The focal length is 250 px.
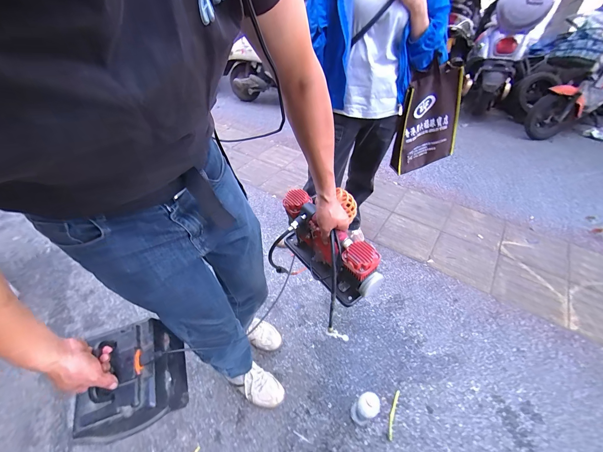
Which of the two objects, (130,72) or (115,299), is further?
(115,299)

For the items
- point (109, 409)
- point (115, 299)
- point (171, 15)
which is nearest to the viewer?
point (171, 15)

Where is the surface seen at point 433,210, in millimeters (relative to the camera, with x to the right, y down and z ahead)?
(801, -92, 1543)

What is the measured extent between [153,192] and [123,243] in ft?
0.351

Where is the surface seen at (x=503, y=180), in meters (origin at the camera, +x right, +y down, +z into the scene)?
(1.312, -0.294, 1.647)

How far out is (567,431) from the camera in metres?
0.826

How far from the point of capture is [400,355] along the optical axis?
1002 millimetres

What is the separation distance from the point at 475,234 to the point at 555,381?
701mm

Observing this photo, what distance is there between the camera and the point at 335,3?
742 millimetres

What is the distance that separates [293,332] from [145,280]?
2.469 feet

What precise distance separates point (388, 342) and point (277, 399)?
484mm

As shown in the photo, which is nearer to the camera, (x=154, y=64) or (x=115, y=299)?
(x=154, y=64)

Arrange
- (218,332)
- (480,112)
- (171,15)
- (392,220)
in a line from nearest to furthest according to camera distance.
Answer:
(171,15)
(218,332)
(392,220)
(480,112)

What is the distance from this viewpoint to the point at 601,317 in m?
1.054

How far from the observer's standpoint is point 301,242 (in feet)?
2.513

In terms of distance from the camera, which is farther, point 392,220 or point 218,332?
point 392,220

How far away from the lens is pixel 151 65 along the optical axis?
18.7 cm

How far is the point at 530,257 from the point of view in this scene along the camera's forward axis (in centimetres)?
124.4

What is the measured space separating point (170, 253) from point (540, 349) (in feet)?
4.466

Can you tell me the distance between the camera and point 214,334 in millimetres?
627

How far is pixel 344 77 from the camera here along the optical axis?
2.756 ft

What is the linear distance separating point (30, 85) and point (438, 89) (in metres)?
1.085

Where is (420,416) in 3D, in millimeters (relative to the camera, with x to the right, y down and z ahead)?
(407, 653, 868)
